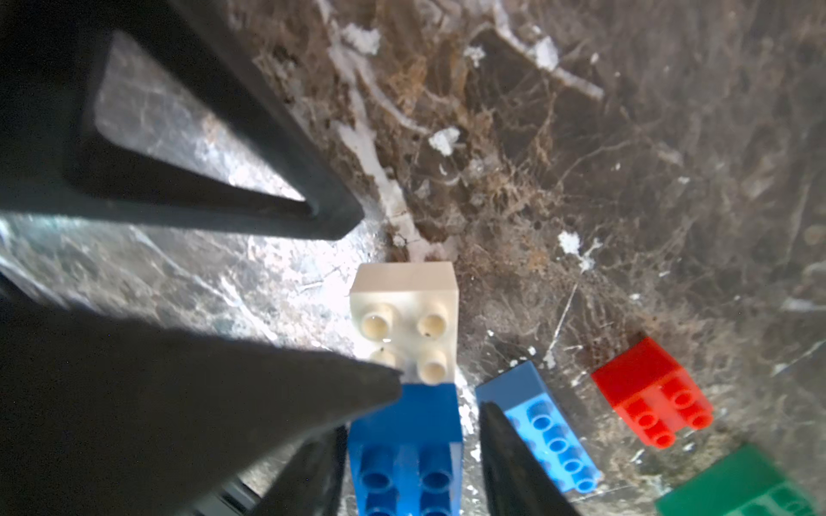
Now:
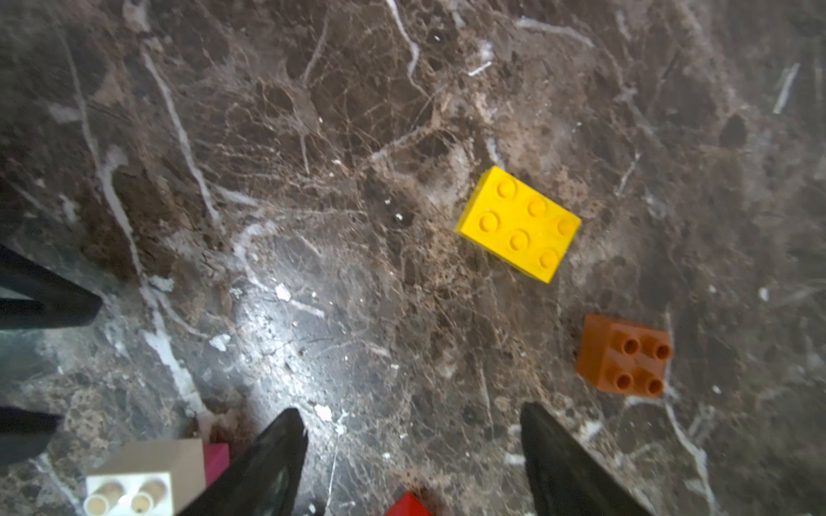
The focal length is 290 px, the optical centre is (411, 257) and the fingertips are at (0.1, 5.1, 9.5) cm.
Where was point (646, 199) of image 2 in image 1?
out of view
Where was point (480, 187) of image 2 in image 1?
out of view
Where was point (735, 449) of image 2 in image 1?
out of view
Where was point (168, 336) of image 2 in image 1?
[371, 131]
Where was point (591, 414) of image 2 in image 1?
out of view
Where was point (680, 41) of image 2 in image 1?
out of view
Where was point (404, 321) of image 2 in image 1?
[722, 107]
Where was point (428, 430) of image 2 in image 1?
[698, 267]
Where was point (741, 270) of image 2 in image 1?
out of view
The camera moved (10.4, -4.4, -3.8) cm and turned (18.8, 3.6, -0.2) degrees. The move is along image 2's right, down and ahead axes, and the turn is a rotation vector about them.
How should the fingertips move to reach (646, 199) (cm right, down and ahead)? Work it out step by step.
Same point in image 1: out of view, so can't triangulate
Estimated depth ≈ 15.5 cm
Right of the camera ≈ 12.6 cm
Down from the camera ≈ -2.9 cm
From the fingertips = (right, down, depth) − fingertips = (12.6, -2.9, 15.5) − (0.1, 5.1, 9.5) = (12.5, -8.0, 6.0) cm
If I closed now, would that point be between the fingertips? no
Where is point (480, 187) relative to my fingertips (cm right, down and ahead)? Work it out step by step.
Same point in image 1: out of view, so can't triangulate
Estimated depth ≈ 13.6 cm
Right of the camera ≈ 3.2 cm
Down from the camera ≈ -3.0 cm
From the fingertips = (right, down, depth) − fingertips = (3.2, -3.0, 13.6) − (0.1, 5.1, 9.5) = (3.1, -8.1, 4.1) cm
If I closed now, would that point be between the fingertips? no
